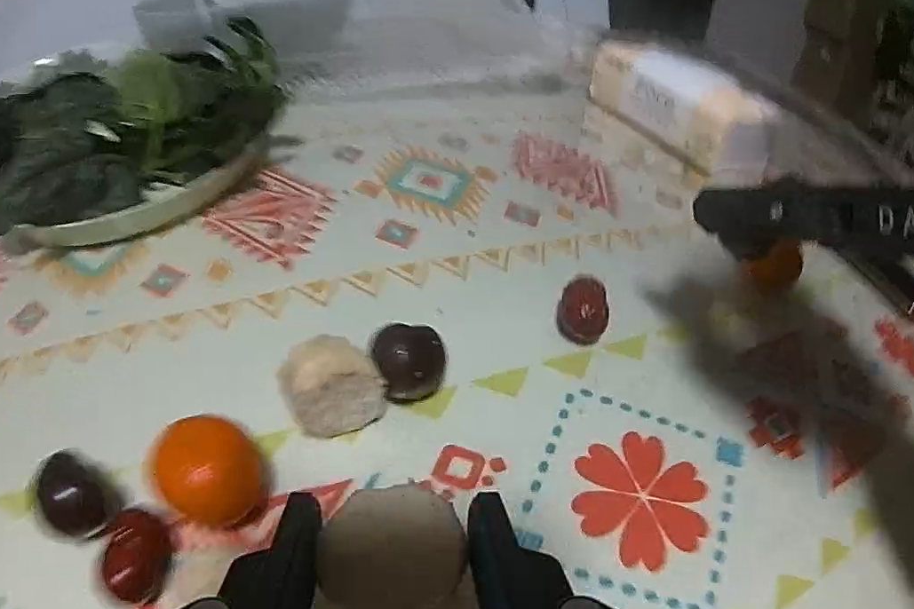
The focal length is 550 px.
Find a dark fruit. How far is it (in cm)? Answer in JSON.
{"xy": [408, 355], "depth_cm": 18.1}
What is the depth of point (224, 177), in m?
0.271
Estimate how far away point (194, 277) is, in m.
0.237
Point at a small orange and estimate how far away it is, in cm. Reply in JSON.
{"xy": [205, 460], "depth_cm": 14.4}
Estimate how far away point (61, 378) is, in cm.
19.5
